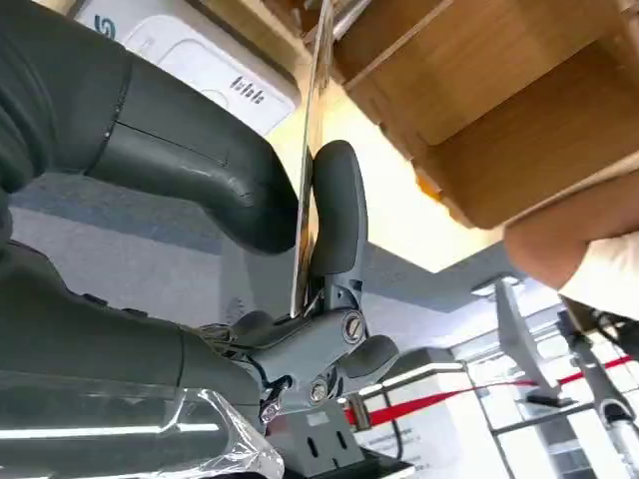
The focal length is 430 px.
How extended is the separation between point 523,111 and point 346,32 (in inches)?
4.30

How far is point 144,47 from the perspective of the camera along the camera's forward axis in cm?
20.4

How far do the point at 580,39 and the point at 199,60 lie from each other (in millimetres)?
190

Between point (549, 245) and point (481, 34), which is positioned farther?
point (549, 245)

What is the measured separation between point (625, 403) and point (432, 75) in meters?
1.841

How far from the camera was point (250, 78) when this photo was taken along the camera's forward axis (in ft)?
0.772

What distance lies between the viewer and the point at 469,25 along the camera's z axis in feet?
0.676

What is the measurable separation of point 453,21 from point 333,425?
107.4cm

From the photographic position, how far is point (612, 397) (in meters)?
1.595

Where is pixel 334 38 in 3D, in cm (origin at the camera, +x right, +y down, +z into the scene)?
(0.6, -8.1, 17.3)

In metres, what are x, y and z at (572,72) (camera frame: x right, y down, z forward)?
(0.127, -0.084, 0.219)

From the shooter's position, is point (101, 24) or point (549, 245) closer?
point (101, 24)

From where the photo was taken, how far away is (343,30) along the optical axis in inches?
6.70

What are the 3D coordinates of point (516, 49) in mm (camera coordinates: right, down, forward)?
(98, -95, 217)

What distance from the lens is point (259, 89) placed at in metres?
0.243

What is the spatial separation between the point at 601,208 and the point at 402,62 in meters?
0.451

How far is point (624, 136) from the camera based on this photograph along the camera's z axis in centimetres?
19.9

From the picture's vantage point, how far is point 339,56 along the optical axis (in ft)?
0.596

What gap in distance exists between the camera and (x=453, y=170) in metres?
0.244

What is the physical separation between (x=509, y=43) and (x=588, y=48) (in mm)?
40

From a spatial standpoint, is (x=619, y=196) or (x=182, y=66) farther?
(x=619, y=196)
